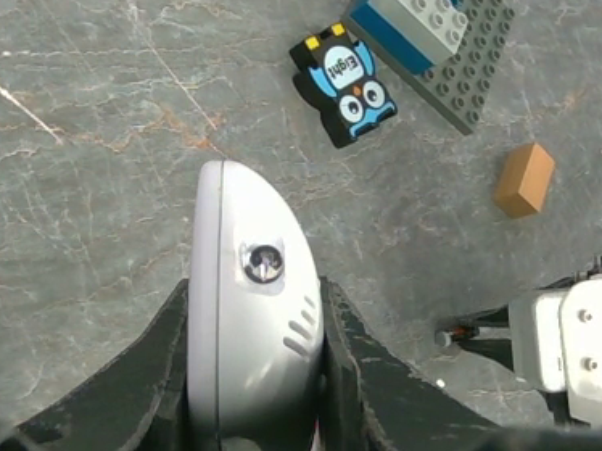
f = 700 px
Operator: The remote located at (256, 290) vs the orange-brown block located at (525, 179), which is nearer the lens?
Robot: the remote
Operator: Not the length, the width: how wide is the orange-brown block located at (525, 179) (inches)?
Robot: 1.4in
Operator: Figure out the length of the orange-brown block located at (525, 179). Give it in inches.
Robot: 2.2in
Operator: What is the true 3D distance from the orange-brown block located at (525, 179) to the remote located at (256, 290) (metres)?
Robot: 0.435m
